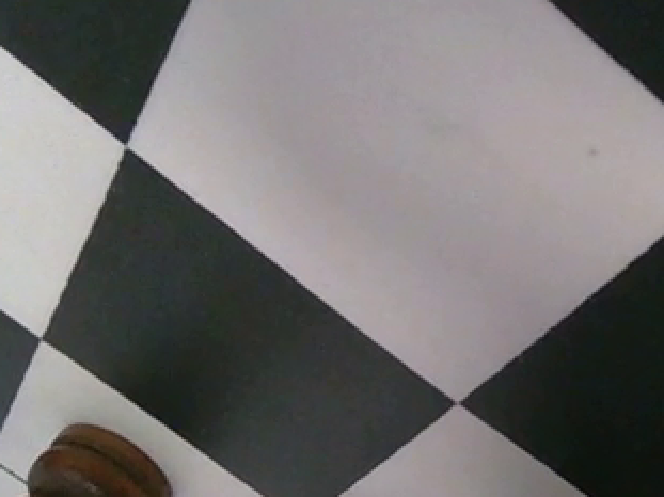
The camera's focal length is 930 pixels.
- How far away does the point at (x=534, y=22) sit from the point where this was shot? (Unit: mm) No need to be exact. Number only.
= 60
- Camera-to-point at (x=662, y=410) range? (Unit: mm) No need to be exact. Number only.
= 75
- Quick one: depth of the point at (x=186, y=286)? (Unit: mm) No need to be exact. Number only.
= 96
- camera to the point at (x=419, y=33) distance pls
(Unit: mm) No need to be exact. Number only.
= 66
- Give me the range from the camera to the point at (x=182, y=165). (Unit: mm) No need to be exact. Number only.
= 85
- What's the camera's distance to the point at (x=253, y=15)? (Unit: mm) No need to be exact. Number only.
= 72
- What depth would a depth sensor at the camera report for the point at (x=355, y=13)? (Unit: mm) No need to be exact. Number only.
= 67
